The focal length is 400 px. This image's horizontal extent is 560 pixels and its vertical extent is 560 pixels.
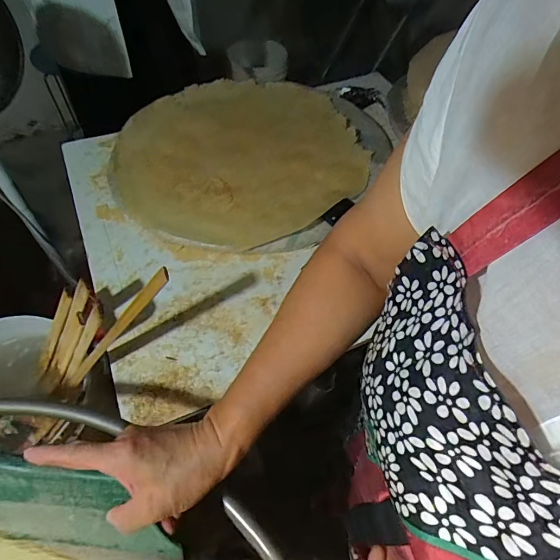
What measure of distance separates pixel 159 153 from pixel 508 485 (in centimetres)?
100.7

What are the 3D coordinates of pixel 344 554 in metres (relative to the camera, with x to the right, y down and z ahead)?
(0.172, 0.733, 1.074)

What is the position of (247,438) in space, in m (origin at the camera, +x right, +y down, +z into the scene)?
(-0.027, 0.129, 0.329)

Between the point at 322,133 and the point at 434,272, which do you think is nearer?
the point at 434,272

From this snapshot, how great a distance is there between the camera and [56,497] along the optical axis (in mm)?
328

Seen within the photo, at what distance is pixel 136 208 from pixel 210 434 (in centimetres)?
65.7

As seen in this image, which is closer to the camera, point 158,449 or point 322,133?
point 158,449

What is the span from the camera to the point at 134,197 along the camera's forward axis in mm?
892

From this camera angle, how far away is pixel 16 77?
2.806 feet

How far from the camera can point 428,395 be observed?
7.25 inches

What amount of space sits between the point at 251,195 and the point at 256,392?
1.987 feet

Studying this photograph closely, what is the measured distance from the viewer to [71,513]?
0.339 meters

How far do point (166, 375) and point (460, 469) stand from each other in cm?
55.8

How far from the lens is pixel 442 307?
0.192 m

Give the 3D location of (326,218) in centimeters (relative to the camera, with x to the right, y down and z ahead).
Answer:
(9.7, -12.6, 83.2)

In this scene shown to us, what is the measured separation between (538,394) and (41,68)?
2.070 m

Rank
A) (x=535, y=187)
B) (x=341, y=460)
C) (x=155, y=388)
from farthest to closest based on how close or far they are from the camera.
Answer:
(x=341, y=460) > (x=155, y=388) > (x=535, y=187)

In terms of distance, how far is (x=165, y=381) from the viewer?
25.76 inches

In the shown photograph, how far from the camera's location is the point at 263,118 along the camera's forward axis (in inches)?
41.54

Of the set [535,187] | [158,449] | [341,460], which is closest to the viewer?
[535,187]

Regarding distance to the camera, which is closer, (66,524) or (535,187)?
(535,187)

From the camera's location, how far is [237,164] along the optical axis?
3.030 ft

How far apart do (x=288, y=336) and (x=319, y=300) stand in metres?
0.042
